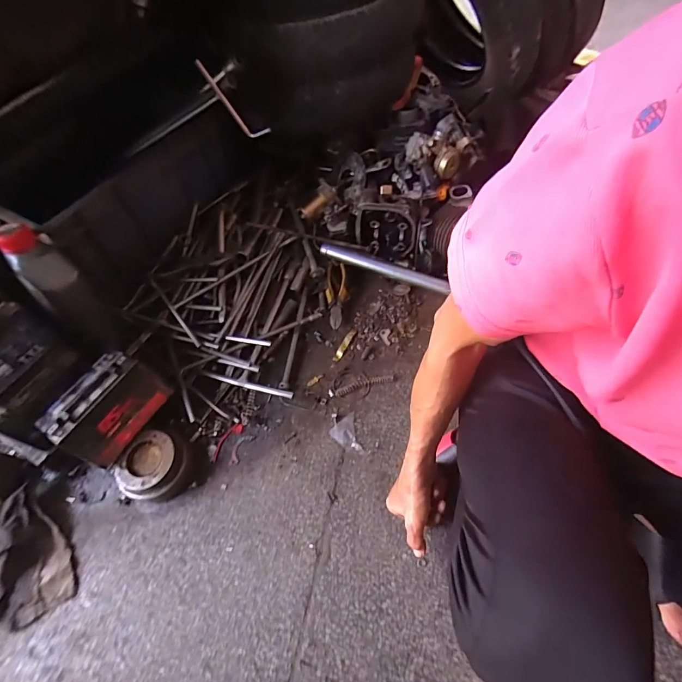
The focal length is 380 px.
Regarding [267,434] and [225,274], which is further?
[225,274]

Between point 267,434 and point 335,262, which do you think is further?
point 335,262

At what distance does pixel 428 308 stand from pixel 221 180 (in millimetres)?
508

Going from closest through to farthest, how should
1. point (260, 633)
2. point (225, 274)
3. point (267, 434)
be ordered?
point (260, 633)
point (267, 434)
point (225, 274)

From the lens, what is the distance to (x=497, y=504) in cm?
28.3

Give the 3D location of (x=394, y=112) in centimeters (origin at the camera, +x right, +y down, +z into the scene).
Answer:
(10.8, -46.1, 77.5)

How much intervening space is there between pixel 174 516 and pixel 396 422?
0.378 meters

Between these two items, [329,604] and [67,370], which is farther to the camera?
[67,370]

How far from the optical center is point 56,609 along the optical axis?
1.764 feet

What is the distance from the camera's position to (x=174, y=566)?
55.7cm

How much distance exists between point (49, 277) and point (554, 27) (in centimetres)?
107.3

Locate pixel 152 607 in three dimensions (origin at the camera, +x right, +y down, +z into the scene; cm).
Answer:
(-26.1, 36.9, 53.2)

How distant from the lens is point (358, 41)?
63.4cm

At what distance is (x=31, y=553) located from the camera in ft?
1.820

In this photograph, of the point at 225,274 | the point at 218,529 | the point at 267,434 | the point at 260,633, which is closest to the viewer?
the point at 260,633

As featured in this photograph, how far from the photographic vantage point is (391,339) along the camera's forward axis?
71.9 cm

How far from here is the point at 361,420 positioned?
0.650 meters

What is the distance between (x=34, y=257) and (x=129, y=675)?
23.12 inches

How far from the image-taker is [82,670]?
1.648 ft

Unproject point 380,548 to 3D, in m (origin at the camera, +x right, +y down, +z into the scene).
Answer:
(0.057, 0.299, 0.552)

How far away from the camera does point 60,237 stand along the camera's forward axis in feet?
1.963

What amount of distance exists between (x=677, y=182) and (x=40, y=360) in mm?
704

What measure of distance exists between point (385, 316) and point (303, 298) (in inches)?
6.64
